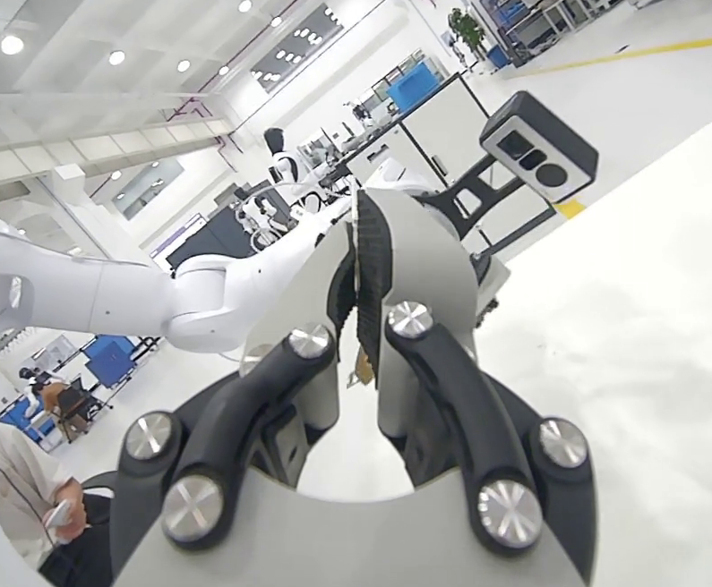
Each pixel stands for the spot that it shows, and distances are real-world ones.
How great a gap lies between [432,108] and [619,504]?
1.890m

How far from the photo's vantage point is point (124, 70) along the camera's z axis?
16.968 ft

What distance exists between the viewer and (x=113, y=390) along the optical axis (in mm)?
5427

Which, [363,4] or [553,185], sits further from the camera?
[363,4]

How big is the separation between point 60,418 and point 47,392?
32.6 cm

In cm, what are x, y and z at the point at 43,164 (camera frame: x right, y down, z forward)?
(-408.4, -164.7, 512.3)

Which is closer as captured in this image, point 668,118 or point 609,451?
point 609,451

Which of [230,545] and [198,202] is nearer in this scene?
[230,545]

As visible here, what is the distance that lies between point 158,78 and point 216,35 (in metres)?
1.095

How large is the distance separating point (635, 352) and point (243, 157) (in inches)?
250.77

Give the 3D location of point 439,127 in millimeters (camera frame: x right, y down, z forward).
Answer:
(409, -772, 1920)

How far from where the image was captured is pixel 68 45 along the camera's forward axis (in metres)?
4.152

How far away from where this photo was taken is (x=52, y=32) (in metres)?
3.821

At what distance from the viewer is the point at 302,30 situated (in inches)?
238.24

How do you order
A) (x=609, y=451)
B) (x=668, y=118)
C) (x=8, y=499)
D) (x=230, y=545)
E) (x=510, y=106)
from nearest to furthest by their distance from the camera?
(x=230, y=545) → (x=510, y=106) → (x=609, y=451) → (x=8, y=499) → (x=668, y=118)

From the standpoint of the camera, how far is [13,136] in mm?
4804

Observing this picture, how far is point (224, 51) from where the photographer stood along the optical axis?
6.157 m

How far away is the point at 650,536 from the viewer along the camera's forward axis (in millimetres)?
269

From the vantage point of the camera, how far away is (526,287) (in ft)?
1.851

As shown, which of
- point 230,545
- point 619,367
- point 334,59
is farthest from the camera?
point 334,59

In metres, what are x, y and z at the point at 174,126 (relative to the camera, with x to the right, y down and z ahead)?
(-2.904, -2.675, 6.454)

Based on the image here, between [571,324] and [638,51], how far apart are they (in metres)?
4.586

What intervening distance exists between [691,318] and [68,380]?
608.4cm
